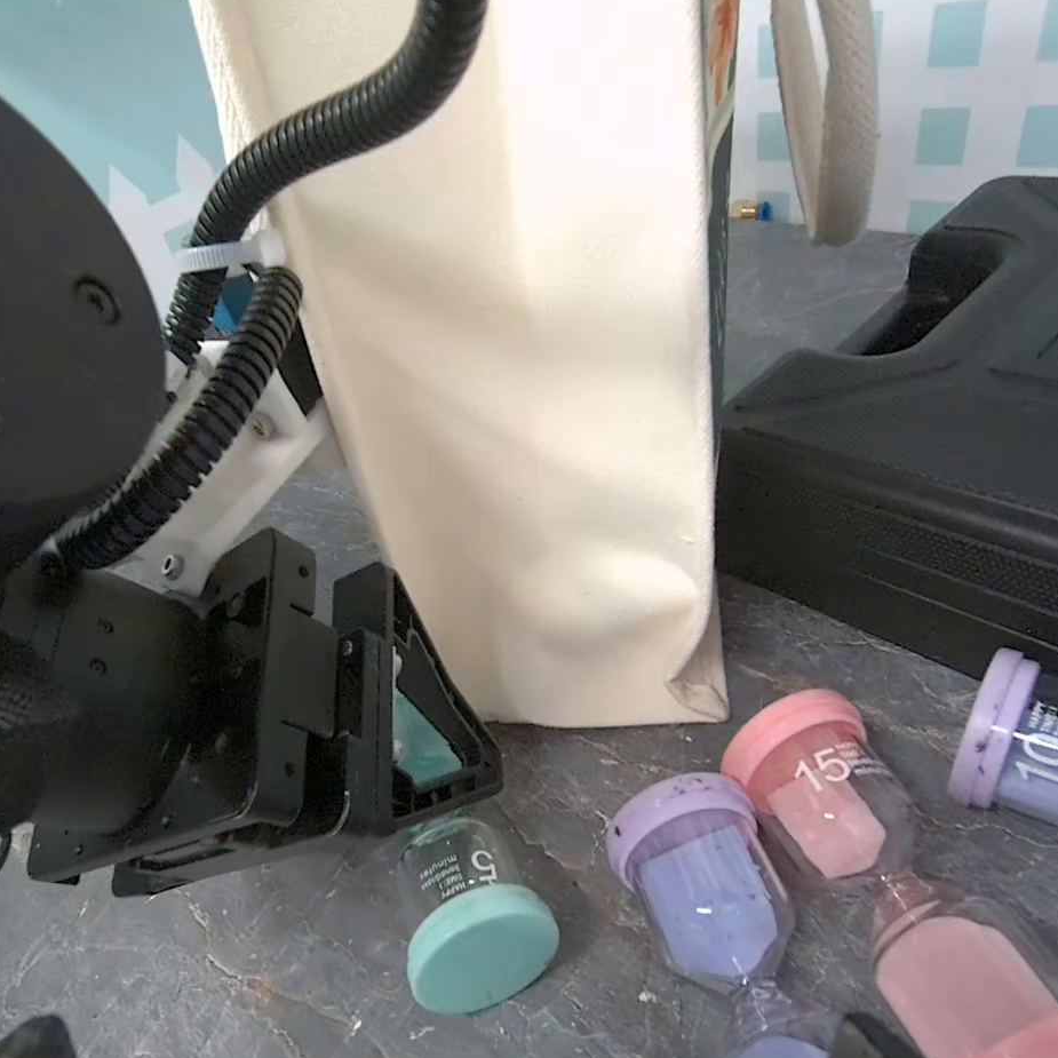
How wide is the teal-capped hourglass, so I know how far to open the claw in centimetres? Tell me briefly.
Around 4 centimeters, I'd say.
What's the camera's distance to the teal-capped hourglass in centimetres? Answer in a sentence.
That's 20 centimeters.
